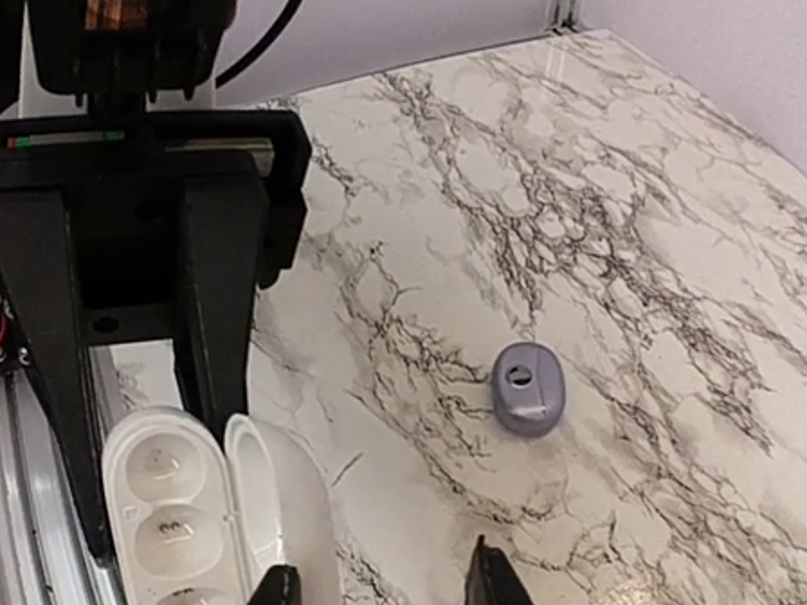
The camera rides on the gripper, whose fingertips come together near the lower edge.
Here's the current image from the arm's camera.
[request] can u tell if the charging case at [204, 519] is left or right of gripper
Tell me briefly.
[reply] Left, I think.
